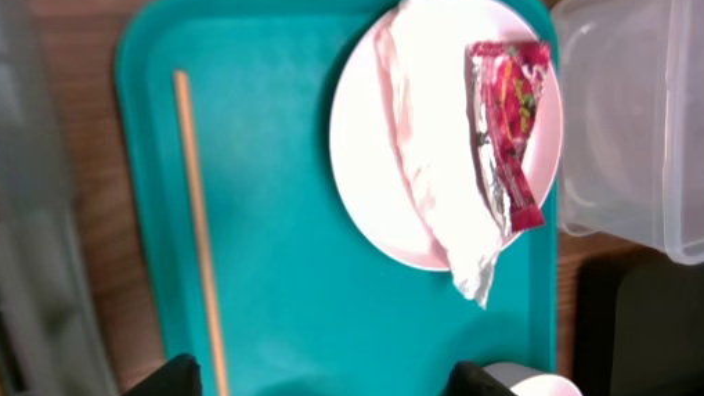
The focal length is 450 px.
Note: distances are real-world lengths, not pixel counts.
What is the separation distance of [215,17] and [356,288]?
20.1cm

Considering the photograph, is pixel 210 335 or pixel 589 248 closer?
pixel 210 335

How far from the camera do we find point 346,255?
1.047 feet

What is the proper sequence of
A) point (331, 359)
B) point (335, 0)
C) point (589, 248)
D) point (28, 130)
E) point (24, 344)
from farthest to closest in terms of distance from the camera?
point (589, 248), point (331, 359), point (335, 0), point (28, 130), point (24, 344)

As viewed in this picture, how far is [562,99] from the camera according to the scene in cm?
37.0

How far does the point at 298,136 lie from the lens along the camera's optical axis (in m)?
0.29

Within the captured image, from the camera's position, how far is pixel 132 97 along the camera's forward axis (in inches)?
9.64

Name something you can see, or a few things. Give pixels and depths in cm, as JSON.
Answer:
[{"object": "white plate", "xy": [365, 133], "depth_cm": 28.9}, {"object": "red wrapper", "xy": [512, 133], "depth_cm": 32.5}, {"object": "crumpled napkin", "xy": [437, 148], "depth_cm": 30.3}]

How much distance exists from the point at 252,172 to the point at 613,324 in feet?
1.04

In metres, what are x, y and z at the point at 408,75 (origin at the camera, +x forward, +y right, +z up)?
(0.284, 0.034, 0.075)

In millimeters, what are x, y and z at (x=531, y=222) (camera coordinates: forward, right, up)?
(312, 122, -17)

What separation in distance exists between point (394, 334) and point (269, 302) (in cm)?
10.4

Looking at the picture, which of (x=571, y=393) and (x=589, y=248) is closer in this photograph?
(x=571, y=393)

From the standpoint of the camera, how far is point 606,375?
38.5 centimetres

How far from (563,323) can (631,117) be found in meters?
0.20

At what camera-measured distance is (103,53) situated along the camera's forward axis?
24.5cm

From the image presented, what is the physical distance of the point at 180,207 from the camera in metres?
0.27

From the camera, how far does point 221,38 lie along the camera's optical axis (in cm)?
26.8
